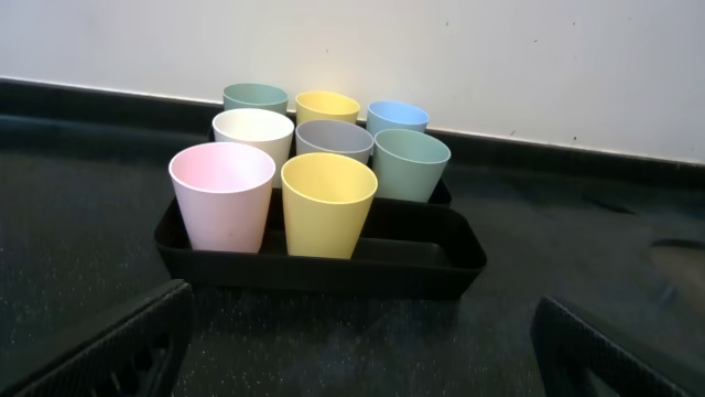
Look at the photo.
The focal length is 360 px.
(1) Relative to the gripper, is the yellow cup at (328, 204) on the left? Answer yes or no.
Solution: Yes.
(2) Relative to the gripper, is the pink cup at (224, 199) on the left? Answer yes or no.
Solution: Yes.
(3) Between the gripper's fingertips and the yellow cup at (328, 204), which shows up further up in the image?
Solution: The yellow cup at (328, 204).
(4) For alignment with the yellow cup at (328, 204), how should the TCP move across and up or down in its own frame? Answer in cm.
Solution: 2.0 cm to the left; 3.7 cm down.
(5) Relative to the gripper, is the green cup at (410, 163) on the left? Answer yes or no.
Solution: No.
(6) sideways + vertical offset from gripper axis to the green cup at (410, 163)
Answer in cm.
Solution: 4.4 cm to the right; 4.2 cm down.
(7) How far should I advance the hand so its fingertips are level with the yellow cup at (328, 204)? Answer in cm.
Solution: Approx. 14.4 cm.
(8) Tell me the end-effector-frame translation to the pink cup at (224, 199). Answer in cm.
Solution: 9.0 cm to the left; 3.2 cm down; 13.8 cm forward.
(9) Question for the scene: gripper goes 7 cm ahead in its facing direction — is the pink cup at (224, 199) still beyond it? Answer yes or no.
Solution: Yes.
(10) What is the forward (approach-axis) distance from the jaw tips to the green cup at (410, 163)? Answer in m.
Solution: Approx. 0.237 m.
